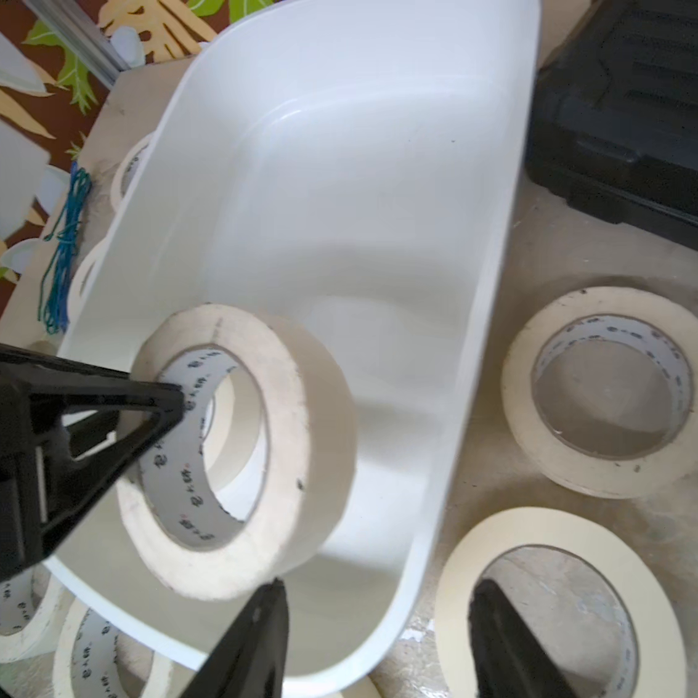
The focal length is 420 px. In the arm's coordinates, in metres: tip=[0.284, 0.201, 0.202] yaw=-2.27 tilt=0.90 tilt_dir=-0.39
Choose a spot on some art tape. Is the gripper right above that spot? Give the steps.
Art tape: at (213, 555)
Where the gripper would land: (476, 571)
Error right in the picture ≈ -0.089 m
Error up in the picture ≈ 0.008 m
Picture right, in the arm's axes = (cos(yaw), sin(yaw)) = (cos(-2.27), sin(-2.27)) = (-0.644, -0.765)
Picture up, in the arm's axes = (-sin(yaw), cos(yaw)) = (0.765, -0.644)
Move = error right × picture right + error up × picture up = -0.089 × (-0.644, -0.765) + 0.008 × (0.765, -0.644) = (0.063, 0.063) m
Target = tip + move = (0.284, 0.201) + (0.063, 0.063) = (0.347, 0.264) m
Distance to move = √(0.063² + 0.063²) = 0.089 m
Lined up (within 0.02 m)? 0.089 ≥ 0.02, so no
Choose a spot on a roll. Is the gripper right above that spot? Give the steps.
Roll: at (628, 316)
Where the gripper would land: (476, 571)
Error right in the picture ≈ 0.099 m
Error up in the picture ≈ 0.130 m
Picture right, in the arm's axes = (cos(yaw), sin(yaw)) = (cos(-2.27), sin(-2.27)) = (-0.644, -0.765)
Picture up, in the arm's axes = (-sin(yaw), cos(yaw)) = (0.765, -0.644)
Move = error right × picture right + error up × picture up = 0.099 × (-0.644, -0.765) + 0.130 × (0.765, -0.644) = (0.036, -0.159) m
Target = tip + move = (0.284, 0.201) + (0.036, -0.159) = (0.320, 0.042) m
Distance to move = √(0.036² + (-0.159)²) = 0.163 m
Lined up (within 0.02 m)? 0.163 ≥ 0.02, so no
